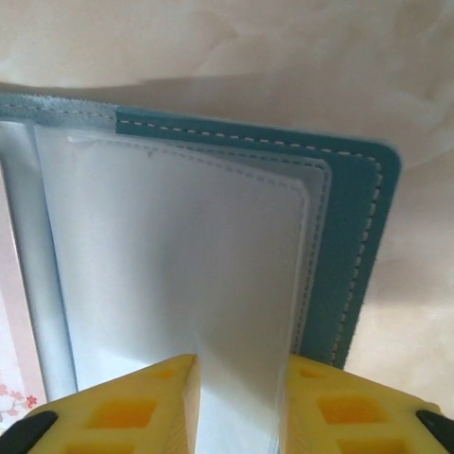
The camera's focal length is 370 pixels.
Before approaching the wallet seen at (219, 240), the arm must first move 0.4 cm left and 3.2 cm up.
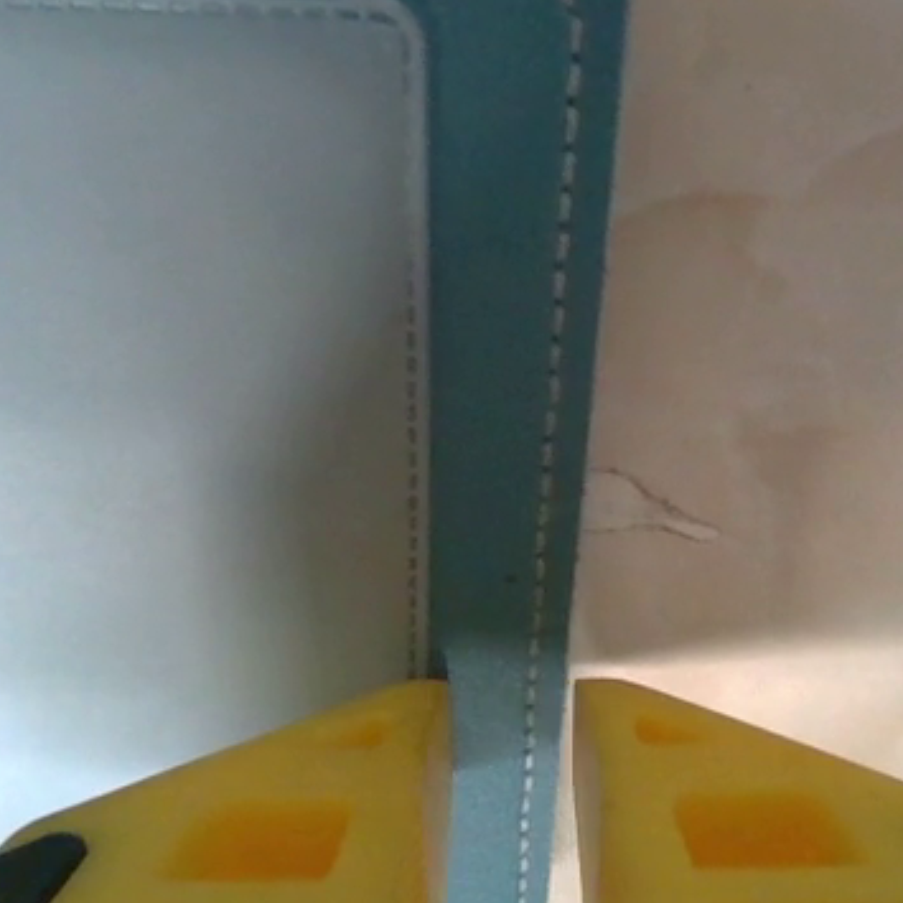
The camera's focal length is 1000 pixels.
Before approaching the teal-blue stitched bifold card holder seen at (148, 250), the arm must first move 2.8 cm left and 4.6 cm up.
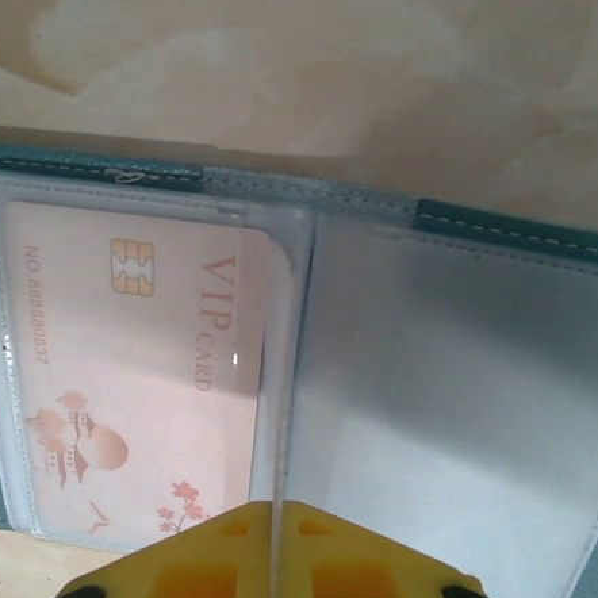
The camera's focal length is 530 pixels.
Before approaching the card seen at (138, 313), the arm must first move 2.9 cm left and 2.6 cm up.
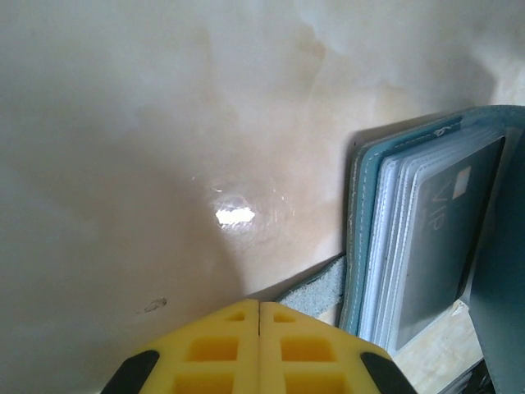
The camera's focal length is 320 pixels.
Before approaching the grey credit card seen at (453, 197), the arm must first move 6.8 cm right and 2.3 cm up.
